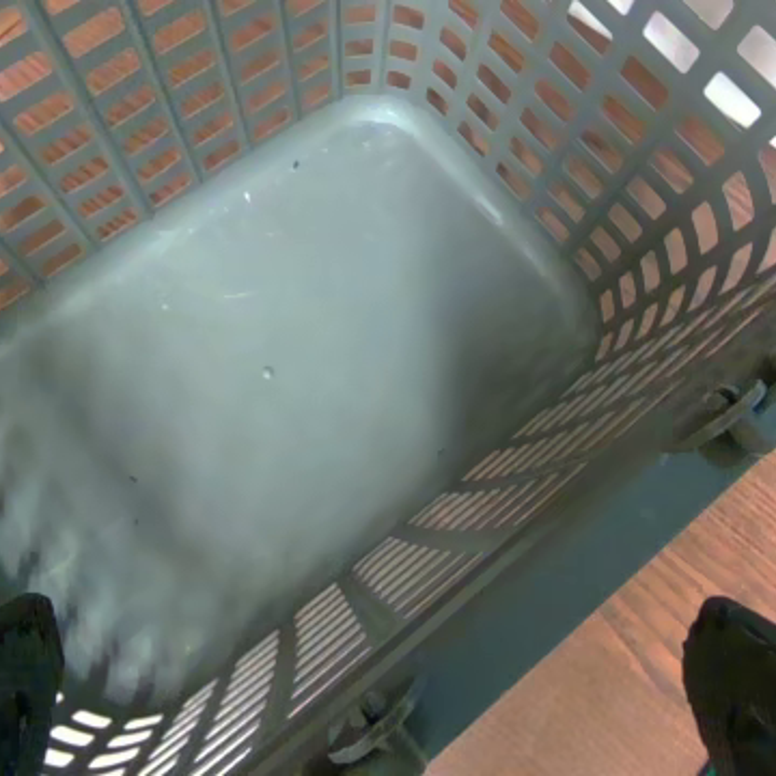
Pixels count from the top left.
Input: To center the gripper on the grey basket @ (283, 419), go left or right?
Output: left
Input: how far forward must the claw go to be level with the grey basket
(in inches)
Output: 10.9 inches
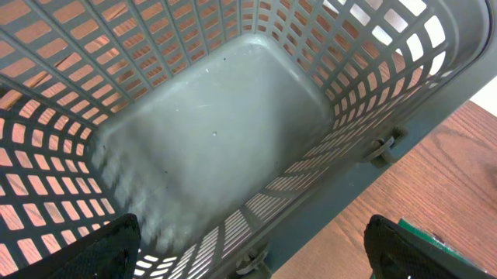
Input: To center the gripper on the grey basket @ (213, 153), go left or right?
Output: left
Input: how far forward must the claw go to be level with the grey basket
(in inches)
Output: 10.9 inches
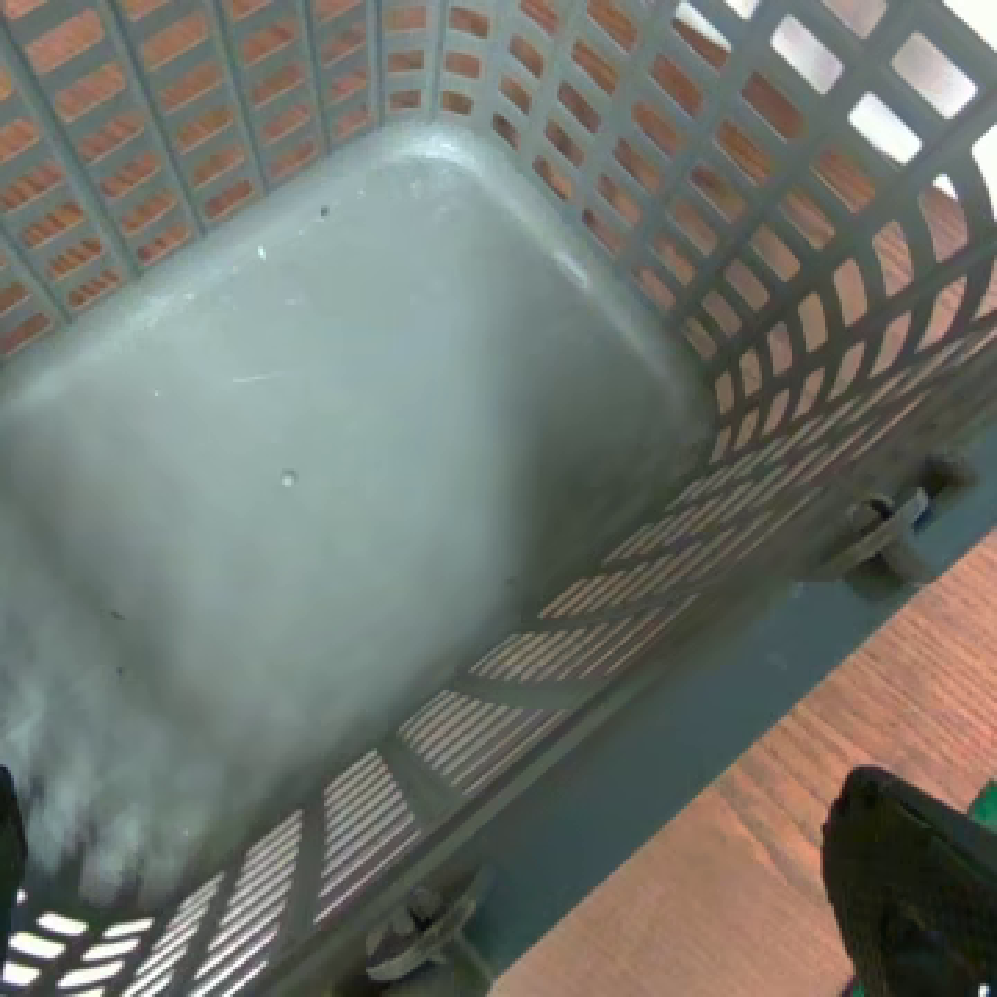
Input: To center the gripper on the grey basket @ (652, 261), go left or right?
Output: right
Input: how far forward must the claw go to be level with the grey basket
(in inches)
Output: 13.0 inches
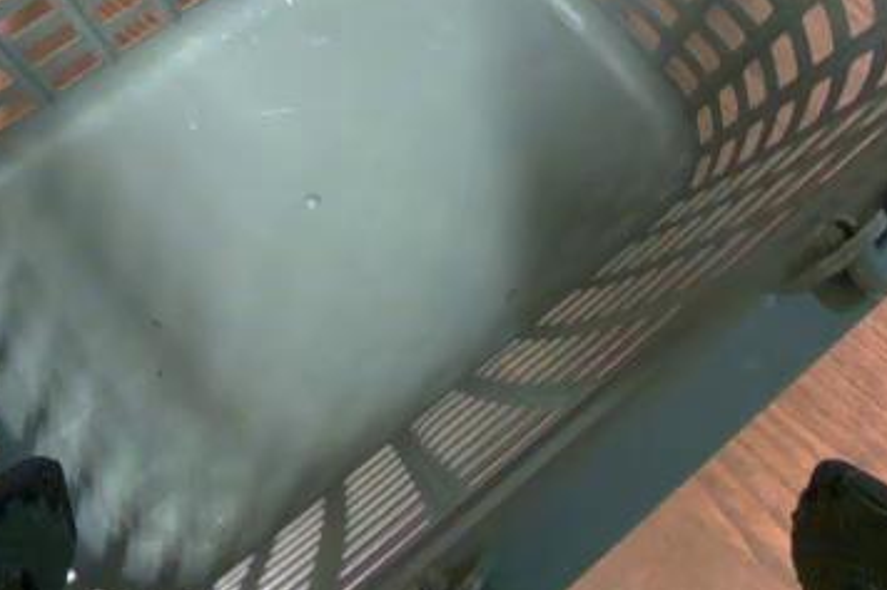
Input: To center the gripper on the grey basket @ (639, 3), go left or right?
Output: right
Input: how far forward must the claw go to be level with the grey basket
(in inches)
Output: 12.9 inches
